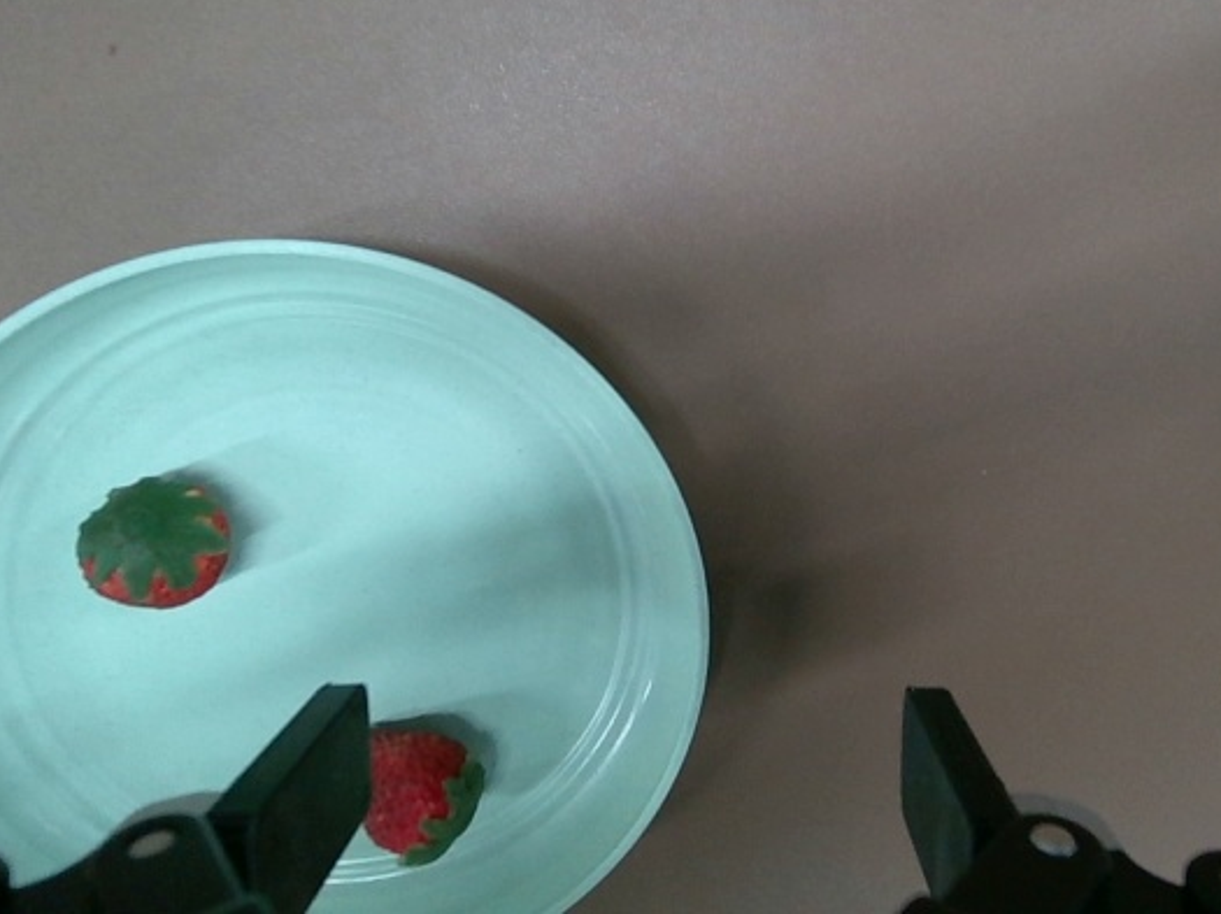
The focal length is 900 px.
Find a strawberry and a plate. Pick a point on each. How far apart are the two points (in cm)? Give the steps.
Strawberry: at (154, 547), depth ≈ 20.6 cm
Plate: at (459, 512), depth ≈ 23.2 cm
Gap across the image ≈ 6.4 cm
Depth gap = 23.2 - 20.6 = 2.6 cm
Distance = sqrt(gap across the image^2 + depth gap^2) = sqrt(6.4^2 + 2.6^2) = 6.9 cm
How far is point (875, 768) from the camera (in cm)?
26.6
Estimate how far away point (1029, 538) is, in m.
0.258
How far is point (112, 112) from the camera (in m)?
0.213
